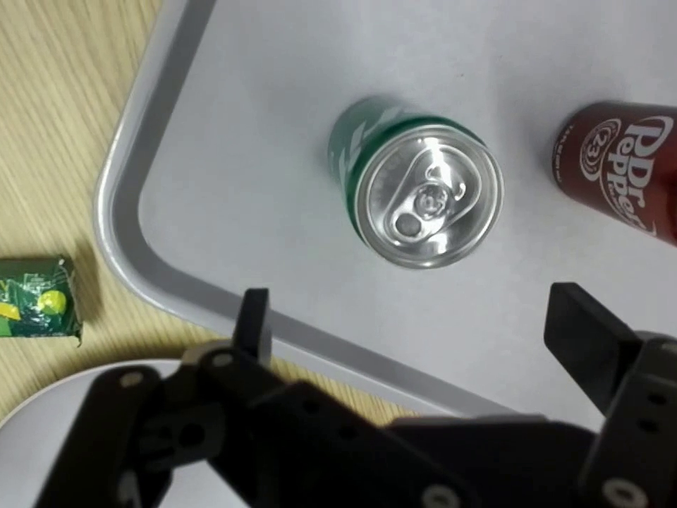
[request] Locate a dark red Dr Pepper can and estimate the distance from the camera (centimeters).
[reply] (x=625, y=166), 23 centimeters
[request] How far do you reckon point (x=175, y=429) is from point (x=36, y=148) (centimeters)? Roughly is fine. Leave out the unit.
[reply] 22
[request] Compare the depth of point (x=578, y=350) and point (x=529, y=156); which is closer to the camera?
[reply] point (x=578, y=350)
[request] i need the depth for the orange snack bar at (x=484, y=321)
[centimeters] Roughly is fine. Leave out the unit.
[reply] Not visible.
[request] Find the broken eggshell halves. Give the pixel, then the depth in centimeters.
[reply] Broken eggshell halves not found.
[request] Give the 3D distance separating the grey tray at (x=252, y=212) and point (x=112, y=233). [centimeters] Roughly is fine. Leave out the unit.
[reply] 8
